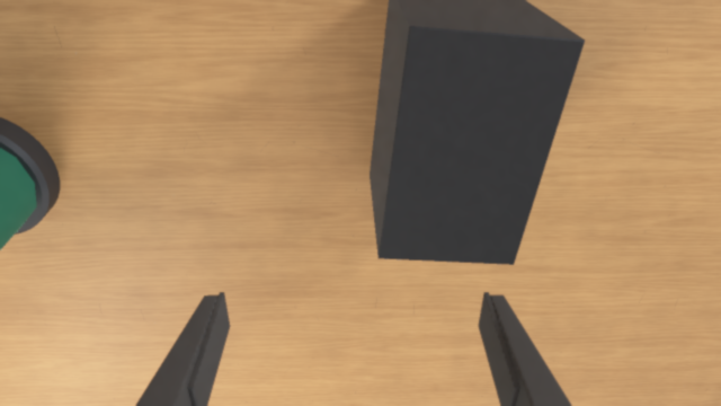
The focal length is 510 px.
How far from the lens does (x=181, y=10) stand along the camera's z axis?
0.309m

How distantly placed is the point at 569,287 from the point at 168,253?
337 mm

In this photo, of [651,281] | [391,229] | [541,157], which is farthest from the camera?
[651,281]

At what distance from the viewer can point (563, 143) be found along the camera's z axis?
0.367 m

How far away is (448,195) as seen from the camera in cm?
27.0

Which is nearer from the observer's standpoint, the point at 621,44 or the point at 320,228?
the point at 621,44

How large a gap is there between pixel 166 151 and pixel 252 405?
28.6 centimetres

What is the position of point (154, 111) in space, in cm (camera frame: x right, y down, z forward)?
(-13.8, -6.1, 34.2)

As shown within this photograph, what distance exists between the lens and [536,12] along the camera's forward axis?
0.893 ft

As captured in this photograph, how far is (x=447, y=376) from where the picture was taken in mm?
500

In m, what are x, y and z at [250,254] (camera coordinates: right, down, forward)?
(-0.088, 0.041, 0.410)

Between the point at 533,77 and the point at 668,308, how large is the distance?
0.336m

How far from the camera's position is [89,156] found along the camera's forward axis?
0.359 meters

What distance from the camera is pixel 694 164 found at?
38.0cm

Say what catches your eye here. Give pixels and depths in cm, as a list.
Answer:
- box (465, 125): 24.9 cm

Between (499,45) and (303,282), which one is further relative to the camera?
(303,282)

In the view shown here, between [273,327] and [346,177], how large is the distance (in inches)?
6.55

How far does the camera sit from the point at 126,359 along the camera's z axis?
1.543 ft
